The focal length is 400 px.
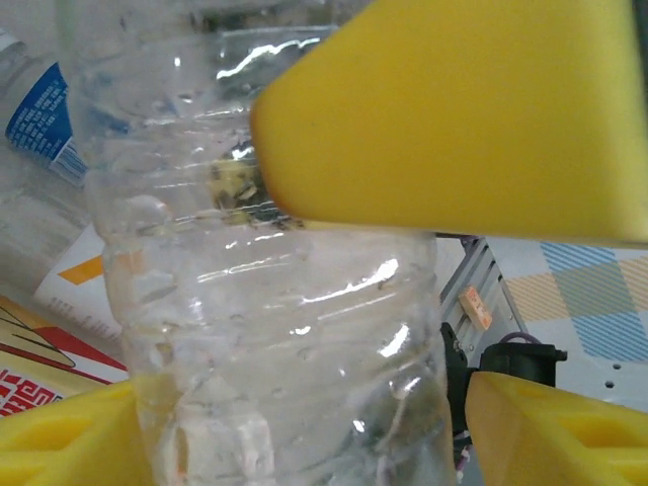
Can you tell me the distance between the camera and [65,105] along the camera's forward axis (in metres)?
0.201

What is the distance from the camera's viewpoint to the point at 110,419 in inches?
2.69

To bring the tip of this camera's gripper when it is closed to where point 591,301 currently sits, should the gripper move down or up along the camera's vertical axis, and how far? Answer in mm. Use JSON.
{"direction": "down", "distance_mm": 53}

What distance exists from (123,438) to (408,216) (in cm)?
6.4

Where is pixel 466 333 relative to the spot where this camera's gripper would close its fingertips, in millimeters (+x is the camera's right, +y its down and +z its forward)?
(205, 89, 459)

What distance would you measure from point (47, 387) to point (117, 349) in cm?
4.3

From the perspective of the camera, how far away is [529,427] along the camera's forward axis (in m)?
0.067

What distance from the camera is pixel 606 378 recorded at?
1.990 feet

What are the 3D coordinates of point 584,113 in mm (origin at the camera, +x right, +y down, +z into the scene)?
(22, -11, 32)

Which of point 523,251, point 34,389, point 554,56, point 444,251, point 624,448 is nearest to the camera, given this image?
point 554,56

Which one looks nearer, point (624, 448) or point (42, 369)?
point (624, 448)

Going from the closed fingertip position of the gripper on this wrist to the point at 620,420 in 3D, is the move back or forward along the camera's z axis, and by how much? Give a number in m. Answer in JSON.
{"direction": "back", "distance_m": 0.025}

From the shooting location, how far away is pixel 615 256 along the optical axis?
0.558 m

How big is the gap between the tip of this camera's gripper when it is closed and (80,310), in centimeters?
15.7

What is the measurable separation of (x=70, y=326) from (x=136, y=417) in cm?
15.2

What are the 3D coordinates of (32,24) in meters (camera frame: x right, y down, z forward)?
(-0.186, -0.143, 0.257)

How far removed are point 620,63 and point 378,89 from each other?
20mm

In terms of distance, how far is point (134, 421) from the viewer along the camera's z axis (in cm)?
7.3

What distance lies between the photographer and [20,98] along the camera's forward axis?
20.0 centimetres

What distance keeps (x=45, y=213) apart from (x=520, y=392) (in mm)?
266

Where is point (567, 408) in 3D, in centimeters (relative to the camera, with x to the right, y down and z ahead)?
(4.5, 3.0, 7.1)

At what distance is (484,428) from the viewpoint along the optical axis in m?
0.084

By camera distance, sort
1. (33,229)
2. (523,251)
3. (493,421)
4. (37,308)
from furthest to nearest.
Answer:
(523,251) > (33,229) > (37,308) > (493,421)

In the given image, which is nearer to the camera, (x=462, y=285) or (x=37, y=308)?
(x=37, y=308)

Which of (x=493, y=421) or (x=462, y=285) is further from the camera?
(x=462, y=285)

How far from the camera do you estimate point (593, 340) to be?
2.071 feet

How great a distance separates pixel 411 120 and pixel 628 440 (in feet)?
0.216
